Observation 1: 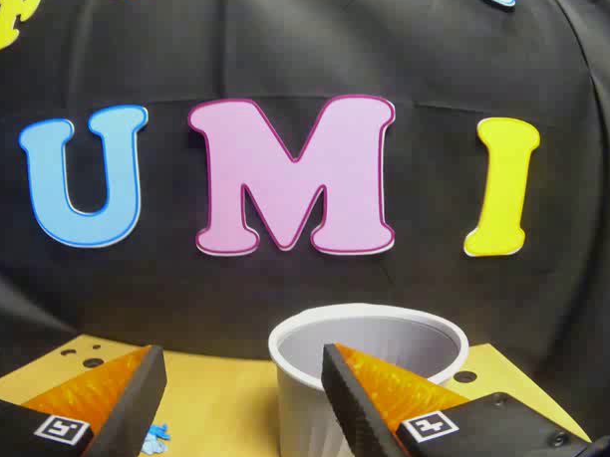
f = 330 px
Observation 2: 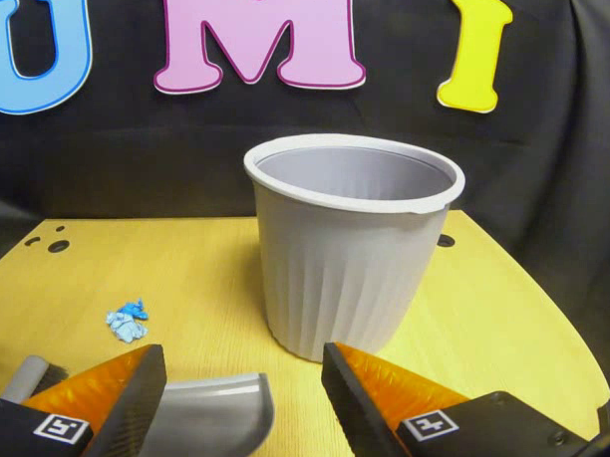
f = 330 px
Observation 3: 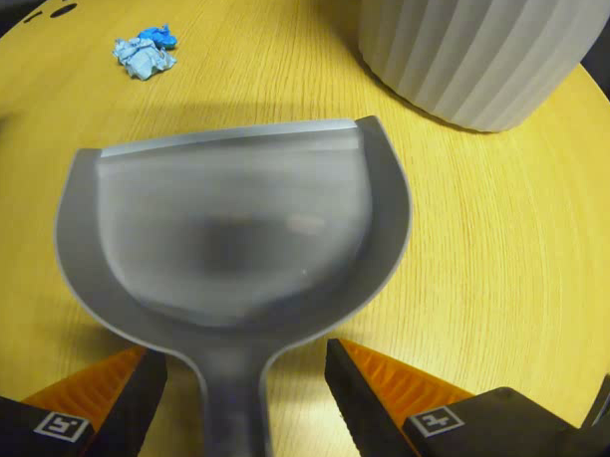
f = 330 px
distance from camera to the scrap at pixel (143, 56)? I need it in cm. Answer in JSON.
{"result_cm": 21.4}

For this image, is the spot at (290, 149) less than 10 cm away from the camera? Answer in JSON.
{"result": false}

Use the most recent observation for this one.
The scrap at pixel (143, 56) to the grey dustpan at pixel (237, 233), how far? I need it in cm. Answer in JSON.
{"result_cm": 20.3}

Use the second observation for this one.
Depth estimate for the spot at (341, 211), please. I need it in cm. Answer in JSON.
{"result_cm": 21.3}

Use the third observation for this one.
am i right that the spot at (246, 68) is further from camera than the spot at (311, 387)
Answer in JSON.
{"result": true}

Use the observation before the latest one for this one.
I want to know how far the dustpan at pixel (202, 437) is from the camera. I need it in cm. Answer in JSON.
{"result_cm": 24.6}

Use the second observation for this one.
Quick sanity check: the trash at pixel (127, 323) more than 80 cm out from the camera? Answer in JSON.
{"result": false}

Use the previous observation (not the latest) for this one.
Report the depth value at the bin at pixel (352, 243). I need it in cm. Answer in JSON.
{"result_cm": 23.1}

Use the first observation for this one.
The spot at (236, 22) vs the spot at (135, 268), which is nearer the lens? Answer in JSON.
{"result": "spot at (236, 22)"}

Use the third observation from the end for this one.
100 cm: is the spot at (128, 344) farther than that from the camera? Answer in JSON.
{"result": false}

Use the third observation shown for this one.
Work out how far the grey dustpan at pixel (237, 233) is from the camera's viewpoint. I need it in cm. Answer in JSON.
{"result_cm": 18.1}

